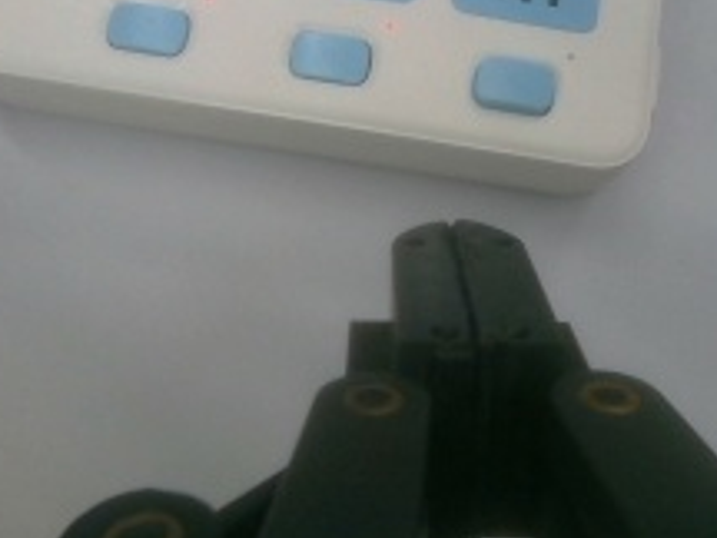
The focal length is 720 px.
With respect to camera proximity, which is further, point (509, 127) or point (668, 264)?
point (668, 264)

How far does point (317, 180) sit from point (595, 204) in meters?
0.07

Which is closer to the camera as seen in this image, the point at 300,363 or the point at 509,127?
the point at 509,127

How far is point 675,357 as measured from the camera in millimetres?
187

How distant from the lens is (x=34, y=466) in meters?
0.18

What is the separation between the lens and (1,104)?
193mm

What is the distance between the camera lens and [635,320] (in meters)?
0.19

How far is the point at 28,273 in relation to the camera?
7.43 inches

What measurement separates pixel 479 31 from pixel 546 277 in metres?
0.07

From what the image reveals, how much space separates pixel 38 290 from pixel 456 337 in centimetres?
14.1

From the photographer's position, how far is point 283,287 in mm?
189

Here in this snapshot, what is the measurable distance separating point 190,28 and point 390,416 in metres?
0.12

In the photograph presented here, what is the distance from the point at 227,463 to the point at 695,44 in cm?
17.0

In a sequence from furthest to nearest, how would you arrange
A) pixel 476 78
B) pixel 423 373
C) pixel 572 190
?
pixel 572 190 > pixel 476 78 > pixel 423 373

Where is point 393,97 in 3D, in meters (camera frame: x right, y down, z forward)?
(0.008, -0.039, 0.163)

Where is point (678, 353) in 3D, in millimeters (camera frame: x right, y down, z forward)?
(84, 22, 187)

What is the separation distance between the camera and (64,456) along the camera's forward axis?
0.18 m

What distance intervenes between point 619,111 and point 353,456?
0.13 meters

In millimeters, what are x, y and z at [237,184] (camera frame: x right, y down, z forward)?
(-32, -23, 191)

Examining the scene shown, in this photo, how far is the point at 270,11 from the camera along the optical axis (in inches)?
6.48

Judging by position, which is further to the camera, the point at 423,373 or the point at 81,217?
the point at 81,217

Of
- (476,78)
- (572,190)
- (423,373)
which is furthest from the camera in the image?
(572,190)

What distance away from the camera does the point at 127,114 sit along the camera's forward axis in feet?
0.59
